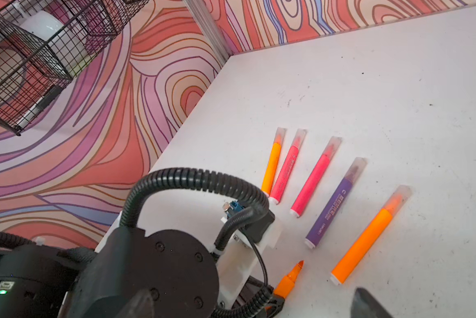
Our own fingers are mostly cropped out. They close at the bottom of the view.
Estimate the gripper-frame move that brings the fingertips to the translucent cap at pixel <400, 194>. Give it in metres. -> right: 0.185, down: 0.113 and forward: 0.220
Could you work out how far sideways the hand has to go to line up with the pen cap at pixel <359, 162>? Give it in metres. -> right: 0.155
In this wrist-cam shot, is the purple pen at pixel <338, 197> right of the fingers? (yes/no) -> yes
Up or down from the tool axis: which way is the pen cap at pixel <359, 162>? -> down
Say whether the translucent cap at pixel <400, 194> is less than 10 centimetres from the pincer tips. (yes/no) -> no
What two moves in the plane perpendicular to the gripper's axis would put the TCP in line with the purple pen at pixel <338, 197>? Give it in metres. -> right: 0.116 and down: 0.134
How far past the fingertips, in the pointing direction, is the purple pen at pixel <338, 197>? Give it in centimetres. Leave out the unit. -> 24.1
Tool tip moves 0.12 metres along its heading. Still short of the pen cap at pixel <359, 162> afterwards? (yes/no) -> yes
